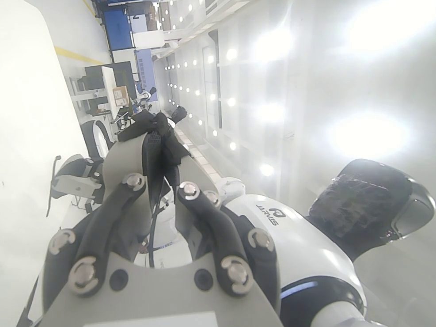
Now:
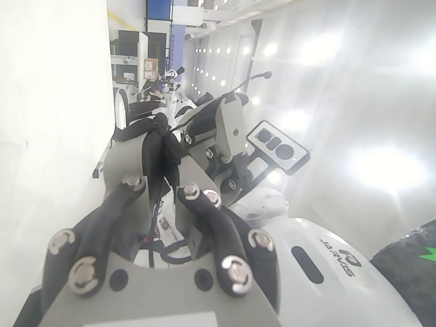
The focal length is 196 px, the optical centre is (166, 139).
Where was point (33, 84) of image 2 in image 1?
[1, 135]
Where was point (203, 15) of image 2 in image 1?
[164, 36]
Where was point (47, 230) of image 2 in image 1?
[34, 250]
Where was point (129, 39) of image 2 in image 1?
[95, 74]
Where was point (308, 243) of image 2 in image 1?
[252, 209]
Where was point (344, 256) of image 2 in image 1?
[277, 211]
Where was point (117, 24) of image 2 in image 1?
[82, 62]
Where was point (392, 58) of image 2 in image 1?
[333, 40]
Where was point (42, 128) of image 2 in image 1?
[15, 167]
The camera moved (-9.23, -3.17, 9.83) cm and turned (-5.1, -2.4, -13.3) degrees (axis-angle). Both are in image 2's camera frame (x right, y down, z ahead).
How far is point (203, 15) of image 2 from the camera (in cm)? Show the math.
Same point in image 1: (164, 36)
Lens distortion: small
Corrected for the turn = (164, 36) rotated by (5.1, 2.4, 13.3) degrees = (199, 16)
Disparity in x = 199 - 203 = -4 px, too small to triangulate
Depth ≈ 608.8 cm
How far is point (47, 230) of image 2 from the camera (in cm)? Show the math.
Same point in image 1: (34, 250)
Lens distortion: small
Corrected for the turn = (34, 250) rotated by (5.1, 2.4, 13.3) degrees = (32, 196)
Disparity in y = 196 - 230 = -34 px
Pixels from centre = 196 - 139 = 57 px
Depth = (focal length * move down - pixels from centre * move ahead) / disparity = (196 * (-3.17) - 57 * 9.83) / (-34) = (-621.32 - 560.31) / (-34) = -1181.63 / (-34) = 34.8 cm
